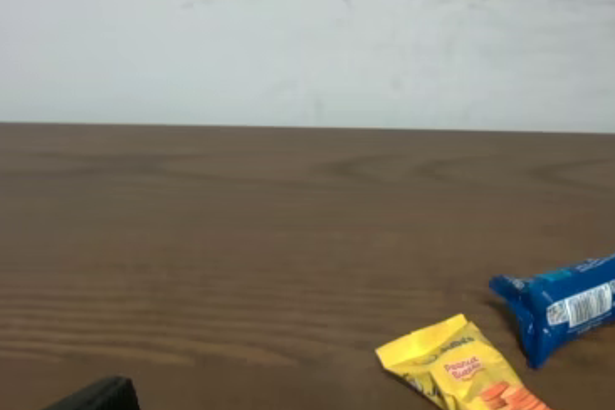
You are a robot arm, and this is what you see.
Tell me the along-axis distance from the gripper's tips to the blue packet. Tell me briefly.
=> Something like 19.9 centimetres.
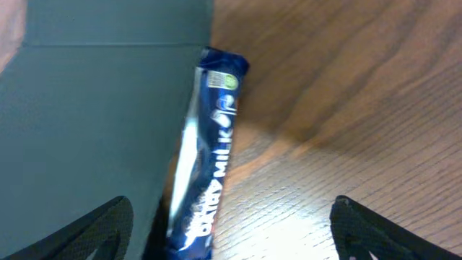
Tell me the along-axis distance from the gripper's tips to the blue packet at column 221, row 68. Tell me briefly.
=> Something like 7.9 centimetres.
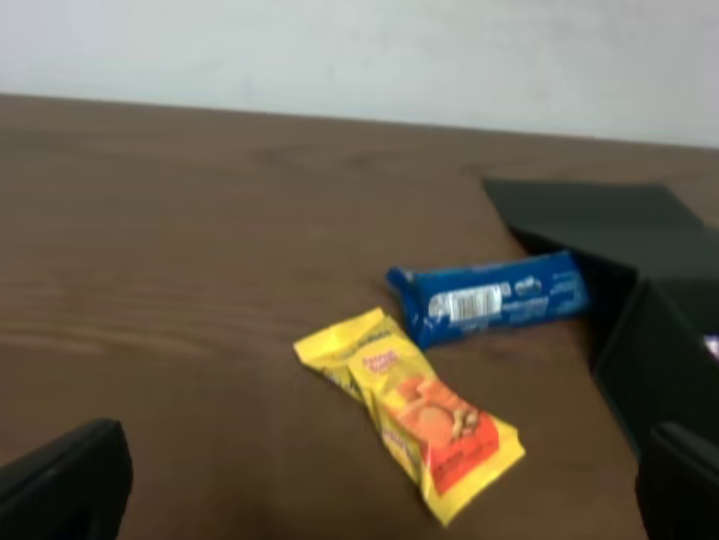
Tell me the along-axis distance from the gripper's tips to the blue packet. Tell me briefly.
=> Something like 21.7 centimetres.
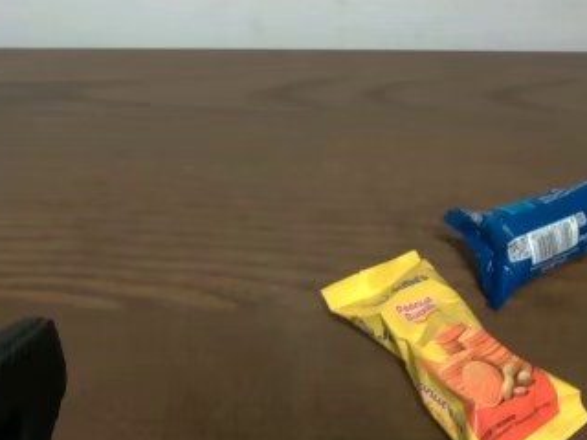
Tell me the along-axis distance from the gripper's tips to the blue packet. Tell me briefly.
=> Something like 19.4 centimetres.
